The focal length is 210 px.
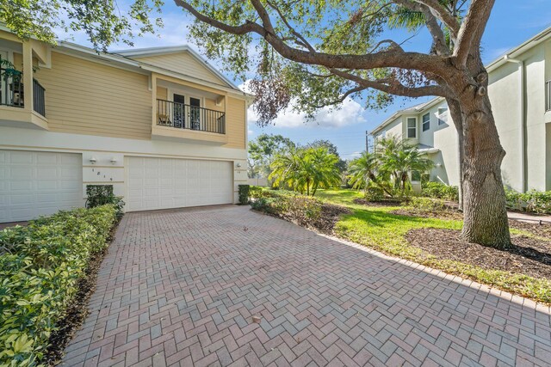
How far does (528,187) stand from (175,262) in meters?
14.5

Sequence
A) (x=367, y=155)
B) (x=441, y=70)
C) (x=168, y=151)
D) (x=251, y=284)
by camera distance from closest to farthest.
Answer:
(x=251, y=284) → (x=441, y=70) → (x=168, y=151) → (x=367, y=155)

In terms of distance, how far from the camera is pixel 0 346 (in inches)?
53.4

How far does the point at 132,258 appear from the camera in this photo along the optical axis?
15.0 ft

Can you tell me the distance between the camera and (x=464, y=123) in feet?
16.5

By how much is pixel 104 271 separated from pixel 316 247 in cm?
448

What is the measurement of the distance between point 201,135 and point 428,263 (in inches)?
397

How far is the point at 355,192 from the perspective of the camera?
762 inches

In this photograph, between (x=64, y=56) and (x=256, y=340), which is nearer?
(x=256, y=340)

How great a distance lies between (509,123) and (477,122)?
29.5 feet

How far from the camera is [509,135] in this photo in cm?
1037

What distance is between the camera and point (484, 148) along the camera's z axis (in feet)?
15.9

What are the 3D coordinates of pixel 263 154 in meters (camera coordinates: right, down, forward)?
(-1.74, -4.39, 31.80)

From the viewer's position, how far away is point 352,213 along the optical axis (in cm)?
929

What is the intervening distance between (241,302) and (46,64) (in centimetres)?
1114

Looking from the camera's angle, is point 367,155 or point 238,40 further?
point 367,155

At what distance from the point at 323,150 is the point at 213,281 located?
10.1m

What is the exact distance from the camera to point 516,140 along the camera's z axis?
32.8ft

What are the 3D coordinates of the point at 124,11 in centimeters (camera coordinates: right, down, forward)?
(-438, -499, 614)

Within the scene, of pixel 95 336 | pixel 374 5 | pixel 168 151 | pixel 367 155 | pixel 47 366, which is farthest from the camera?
pixel 367 155

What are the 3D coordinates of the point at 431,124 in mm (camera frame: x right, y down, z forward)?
(11995, -4560, 16266)

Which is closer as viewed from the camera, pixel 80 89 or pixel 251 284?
pixel 251 284

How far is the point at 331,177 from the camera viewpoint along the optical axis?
1120 centimetres
